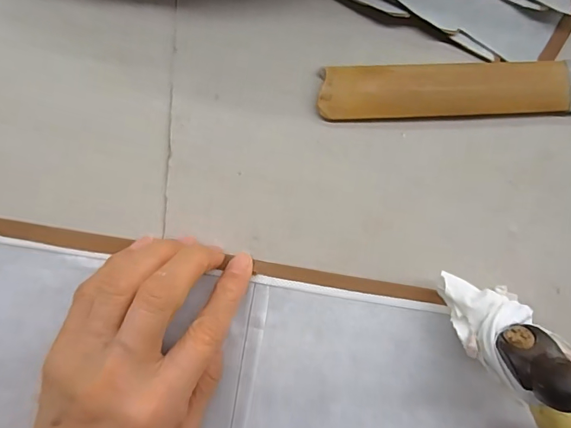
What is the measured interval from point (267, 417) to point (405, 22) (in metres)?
0.238

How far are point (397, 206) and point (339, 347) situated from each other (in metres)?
0.088

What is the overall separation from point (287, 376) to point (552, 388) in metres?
0.131

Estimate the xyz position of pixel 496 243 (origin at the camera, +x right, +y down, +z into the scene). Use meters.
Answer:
(0.127, 0.018, 0.249)

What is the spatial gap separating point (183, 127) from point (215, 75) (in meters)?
0.035

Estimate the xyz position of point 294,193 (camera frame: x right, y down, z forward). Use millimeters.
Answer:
(5, -12, 249)

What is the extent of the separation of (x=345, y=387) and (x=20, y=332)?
0.176 m

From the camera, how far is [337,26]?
0.249 m

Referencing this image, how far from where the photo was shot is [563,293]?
0.248 metres

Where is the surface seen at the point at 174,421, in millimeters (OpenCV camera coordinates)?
(-48, 92, 195)

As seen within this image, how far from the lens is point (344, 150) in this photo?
0.821 feet

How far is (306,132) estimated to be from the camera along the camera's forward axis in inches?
9.81

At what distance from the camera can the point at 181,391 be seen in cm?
19.7

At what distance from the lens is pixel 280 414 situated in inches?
9.37

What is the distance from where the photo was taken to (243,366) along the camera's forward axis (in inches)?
9.42

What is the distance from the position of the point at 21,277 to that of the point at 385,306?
0.198m

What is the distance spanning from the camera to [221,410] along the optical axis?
0.237 meters

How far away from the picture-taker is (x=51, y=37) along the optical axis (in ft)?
0.825
